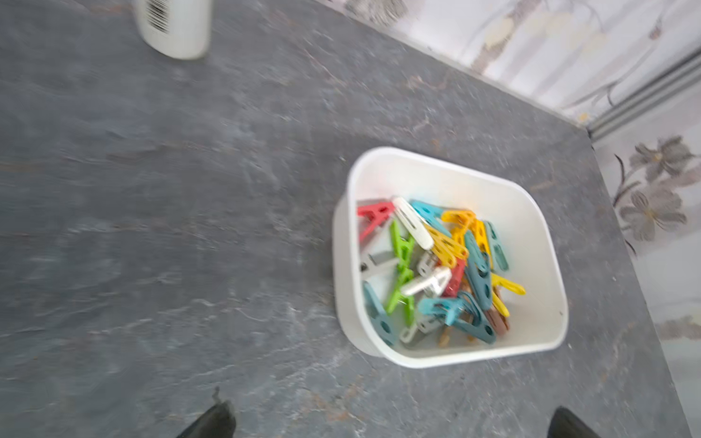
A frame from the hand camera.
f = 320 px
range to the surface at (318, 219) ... 29cm
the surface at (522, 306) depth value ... 33cm
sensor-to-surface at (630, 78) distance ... 59cm
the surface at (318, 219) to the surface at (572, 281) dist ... 39cm
